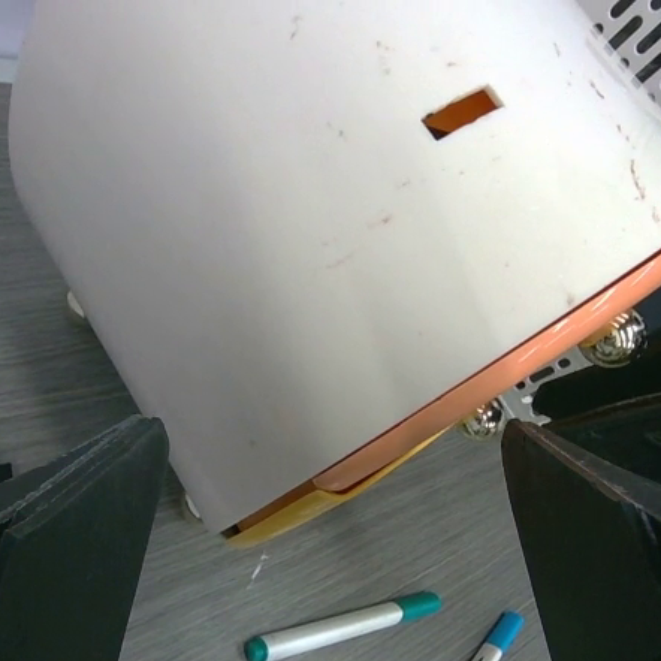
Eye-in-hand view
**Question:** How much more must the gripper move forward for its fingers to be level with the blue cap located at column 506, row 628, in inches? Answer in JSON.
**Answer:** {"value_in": 1.0}

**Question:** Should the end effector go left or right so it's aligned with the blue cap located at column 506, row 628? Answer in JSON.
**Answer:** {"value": "right"}

